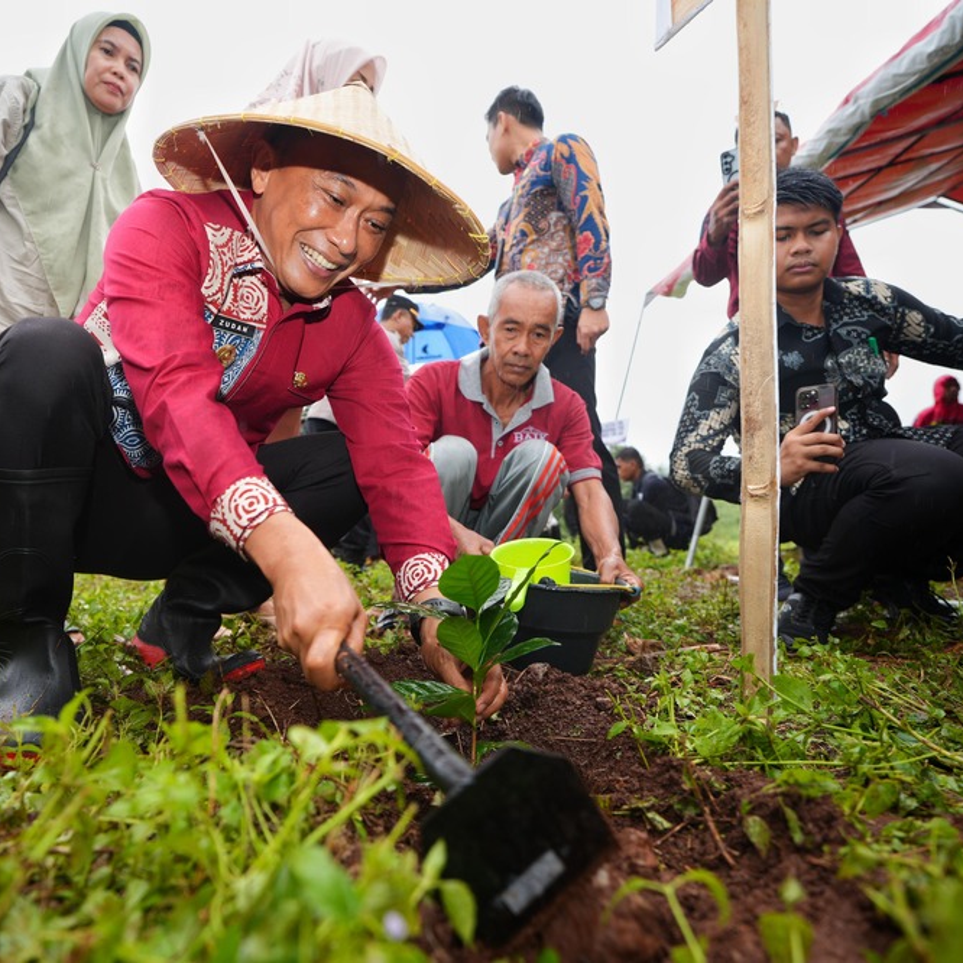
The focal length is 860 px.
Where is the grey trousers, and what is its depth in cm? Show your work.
Location: (509, 489)
Edge pixels: (437, 476), (561, 498)
Apparent size = sqrt((561 - 437)**2 + (498 - 476)**2) = 126 px
Actual size ~ 28.3 cm
Distance = focal length * actual size / apparent size = 860 * 28.3 / 126 = 193.2 cm
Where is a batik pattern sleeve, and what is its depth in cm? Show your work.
Location: (185, 354)
Edge pixels: (153, 195), (234, 548)
Apparent size = sqrt((234 - 153)**2 + (548 - 195)**2) = 362 px
Actual size ~ 43.7 cm
Distance = focal length * actual size / apparent size = 860 * 43.7 / 362 = 103.8 cm
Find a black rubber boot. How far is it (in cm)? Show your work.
Location: (28, 586)
Edge pixels: (25, 470), (31, 742)
Apparent size = sqrt((31 - 25)**2 + (742 - 470)**2) = 272 px
Actual size ~ 33.9 cm
Distance = focal length * actual size / apparent size = 860 * 33.9 / 272 = 107.2 cm
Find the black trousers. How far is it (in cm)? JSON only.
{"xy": [132, 506], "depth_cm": 122.1}
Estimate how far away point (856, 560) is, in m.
1.58
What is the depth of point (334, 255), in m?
1.14
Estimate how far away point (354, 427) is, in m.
1.33
